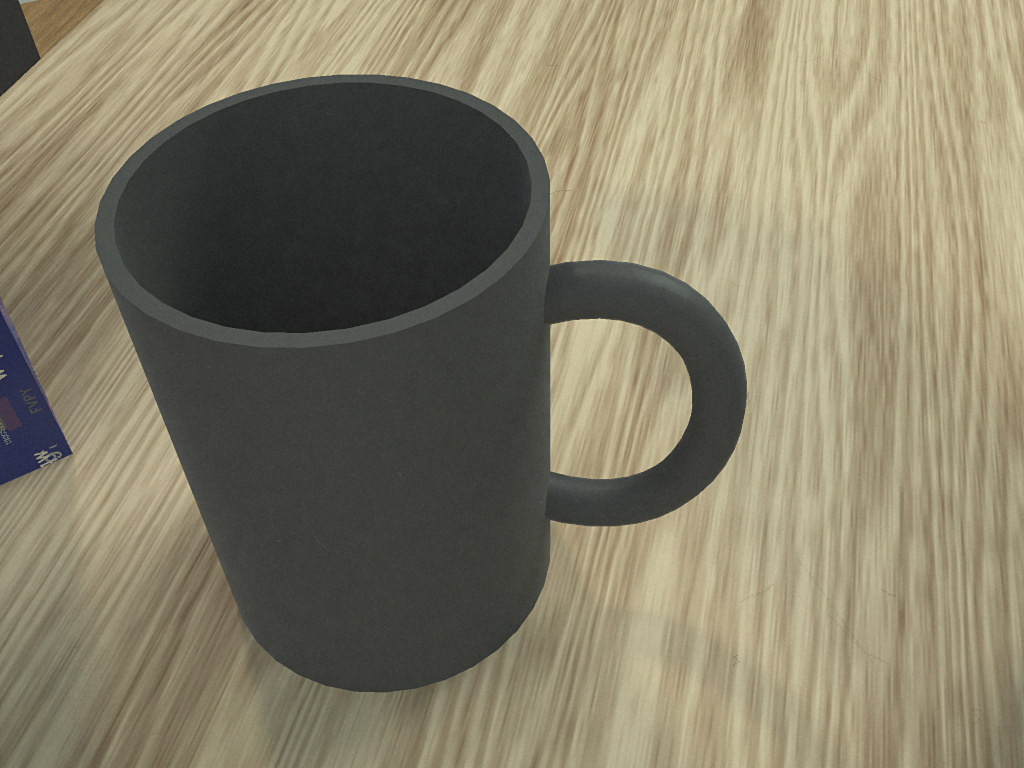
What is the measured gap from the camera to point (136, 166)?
17.9cm

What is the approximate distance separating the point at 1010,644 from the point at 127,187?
196mm

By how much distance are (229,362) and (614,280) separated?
0.209ft

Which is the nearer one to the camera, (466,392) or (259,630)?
(466,392)

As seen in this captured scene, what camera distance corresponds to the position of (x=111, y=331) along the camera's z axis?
298 millimetres

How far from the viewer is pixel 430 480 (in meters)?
0.174

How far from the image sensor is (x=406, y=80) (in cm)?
19.6

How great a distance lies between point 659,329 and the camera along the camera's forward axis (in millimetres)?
178

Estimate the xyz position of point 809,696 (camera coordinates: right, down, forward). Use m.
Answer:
(0.061, 0.064, 0.216)

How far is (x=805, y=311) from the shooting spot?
0.971 feet

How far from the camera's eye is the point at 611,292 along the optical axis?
0.573ft

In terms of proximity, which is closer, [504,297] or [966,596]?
[504,297]

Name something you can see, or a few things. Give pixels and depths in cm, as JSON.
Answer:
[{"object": "mug", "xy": [401, 423], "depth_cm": 16.2}]

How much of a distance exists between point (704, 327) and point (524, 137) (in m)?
0.045

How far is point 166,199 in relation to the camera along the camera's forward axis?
18.8cm

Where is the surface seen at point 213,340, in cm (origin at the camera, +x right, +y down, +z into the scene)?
(-4.2, -0.6, 14.9)

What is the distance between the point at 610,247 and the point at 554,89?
92 millimetres

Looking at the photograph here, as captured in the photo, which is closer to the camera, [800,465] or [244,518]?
[244,518]
